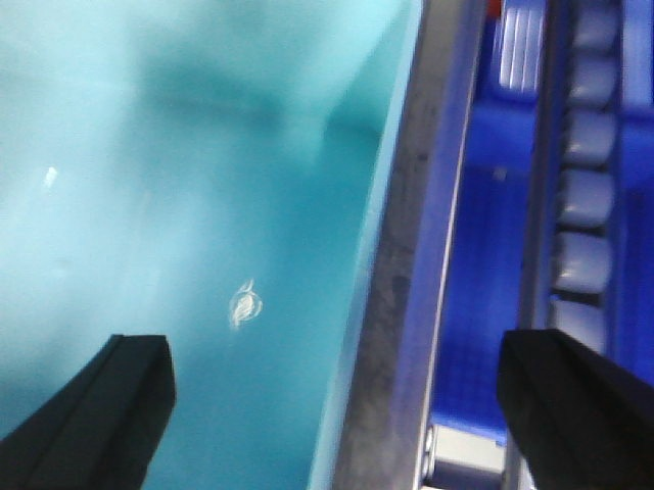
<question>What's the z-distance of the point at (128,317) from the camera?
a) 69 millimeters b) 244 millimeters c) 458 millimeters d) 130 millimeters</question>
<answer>b</answer>
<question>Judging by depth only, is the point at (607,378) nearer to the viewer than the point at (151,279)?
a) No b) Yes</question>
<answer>b</answer>
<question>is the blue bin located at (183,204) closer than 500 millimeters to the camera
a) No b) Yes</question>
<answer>b</answer>
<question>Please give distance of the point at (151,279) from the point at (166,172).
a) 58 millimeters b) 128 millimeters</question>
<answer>a</answer>
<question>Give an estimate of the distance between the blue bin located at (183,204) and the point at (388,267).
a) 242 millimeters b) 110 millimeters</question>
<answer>b</answer>
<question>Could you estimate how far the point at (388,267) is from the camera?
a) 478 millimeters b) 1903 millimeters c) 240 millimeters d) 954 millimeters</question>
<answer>c</answer>
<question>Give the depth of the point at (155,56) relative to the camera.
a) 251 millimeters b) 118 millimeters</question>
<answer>a</answer>
